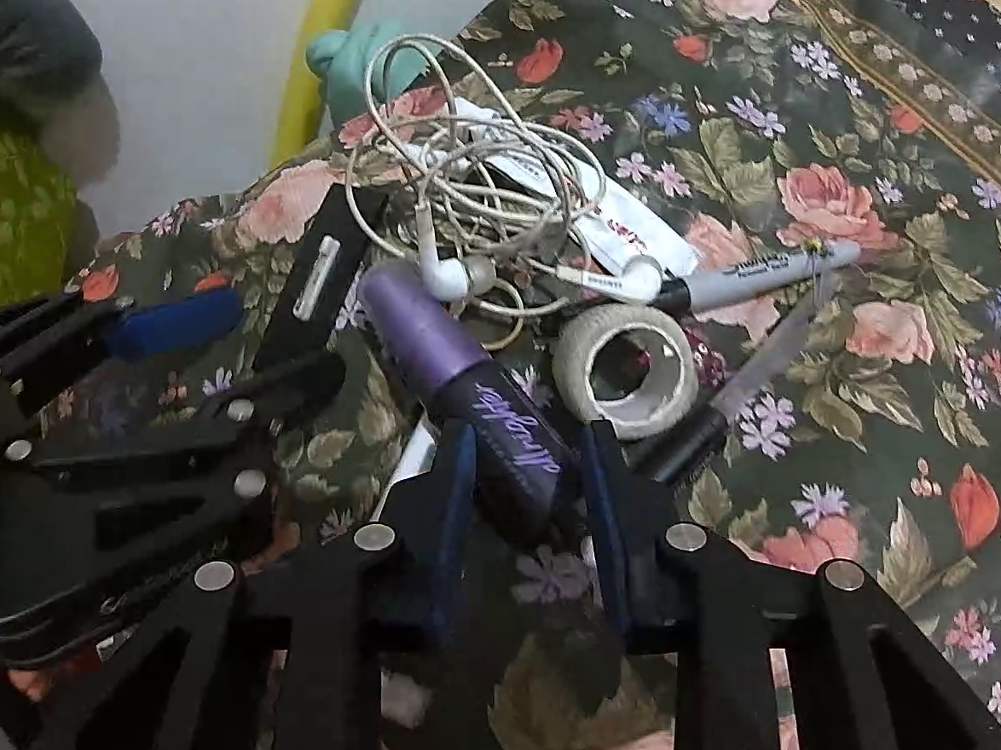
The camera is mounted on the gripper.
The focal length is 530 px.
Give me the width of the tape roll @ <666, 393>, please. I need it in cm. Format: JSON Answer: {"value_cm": 3.8}
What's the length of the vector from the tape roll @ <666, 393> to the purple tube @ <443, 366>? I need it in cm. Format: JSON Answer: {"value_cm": 6.0}
